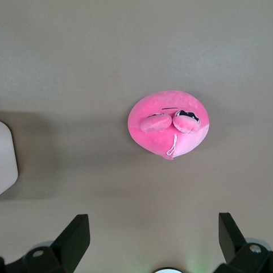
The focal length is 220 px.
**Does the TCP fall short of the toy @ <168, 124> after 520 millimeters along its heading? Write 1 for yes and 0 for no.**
0

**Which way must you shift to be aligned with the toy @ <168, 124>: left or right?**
Right.

